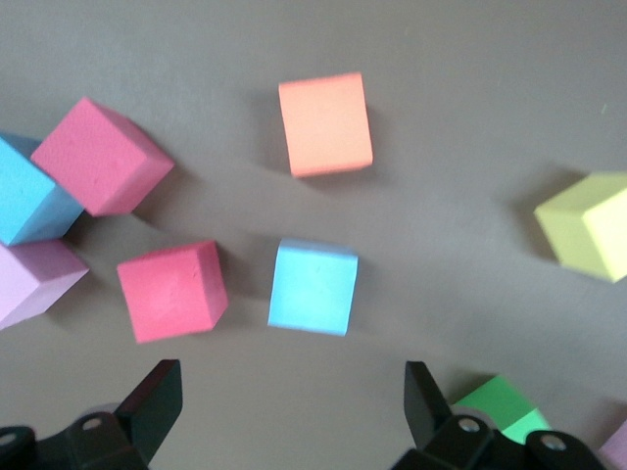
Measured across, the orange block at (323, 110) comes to 0.058 m.
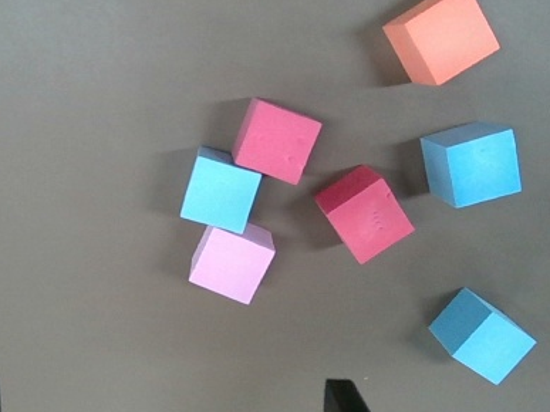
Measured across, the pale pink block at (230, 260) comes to 0.067 m.
